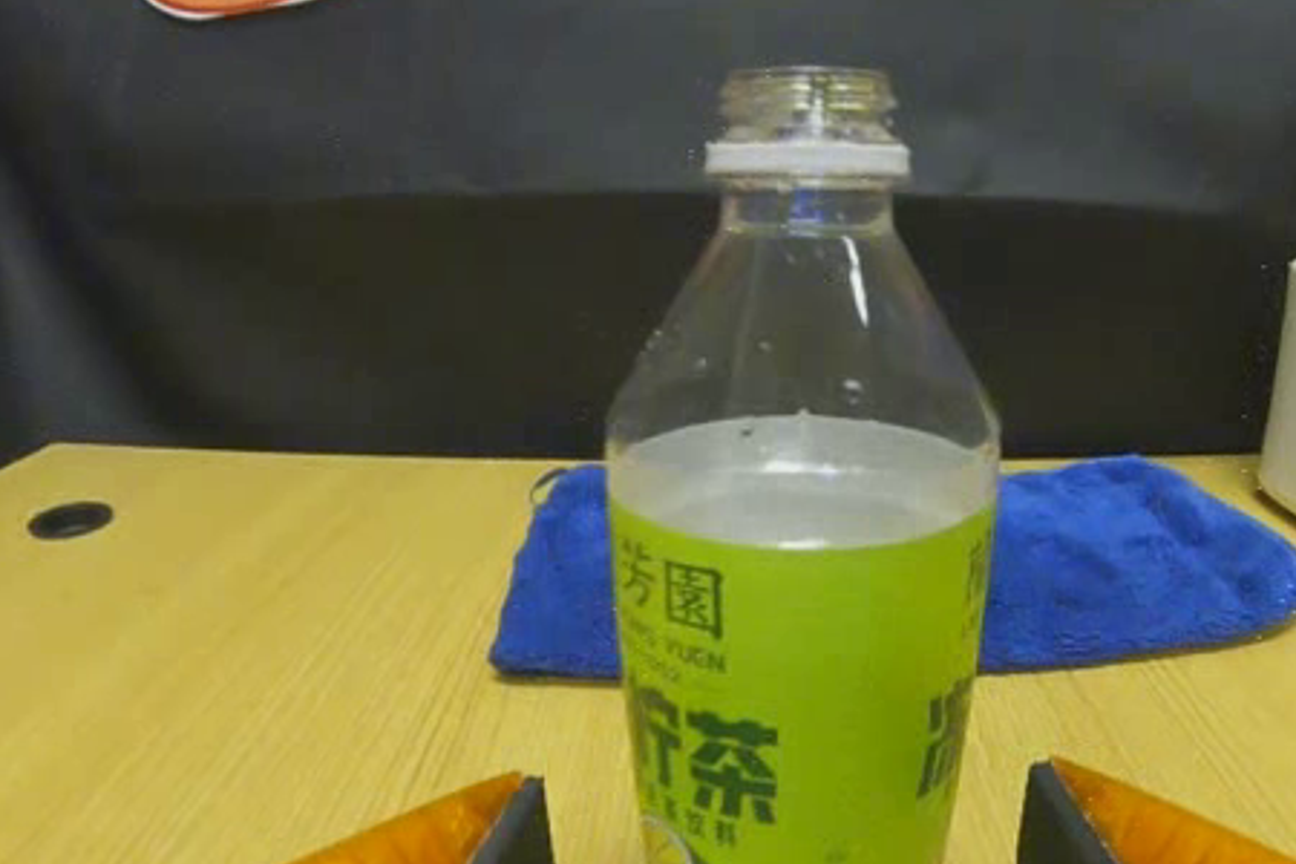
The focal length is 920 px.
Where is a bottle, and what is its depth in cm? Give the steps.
Position in the image: (796, 410)
Endpoints: (614, 557), (989, 557)
Size in the image = 989 − 614 = 375 px
Physical size ≈ 5.0 cm
Distance from the camera = focal length × physical size / size in the image = 920 × 5.0 / 375 = 12.3 cm
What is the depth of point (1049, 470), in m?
0.45
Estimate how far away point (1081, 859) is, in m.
0.11
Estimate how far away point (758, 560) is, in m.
0.11
